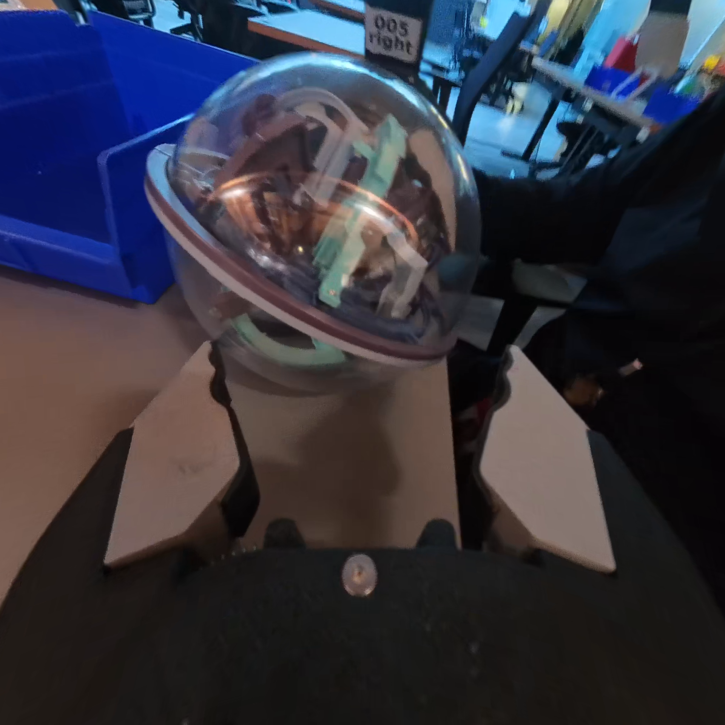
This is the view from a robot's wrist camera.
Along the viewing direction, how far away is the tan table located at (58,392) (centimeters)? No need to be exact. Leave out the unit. 17
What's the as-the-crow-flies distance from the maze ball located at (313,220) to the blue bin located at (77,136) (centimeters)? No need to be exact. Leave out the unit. 41
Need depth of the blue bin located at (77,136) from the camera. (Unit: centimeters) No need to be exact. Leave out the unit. 32
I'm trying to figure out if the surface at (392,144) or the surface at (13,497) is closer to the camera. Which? surface at (392,144)
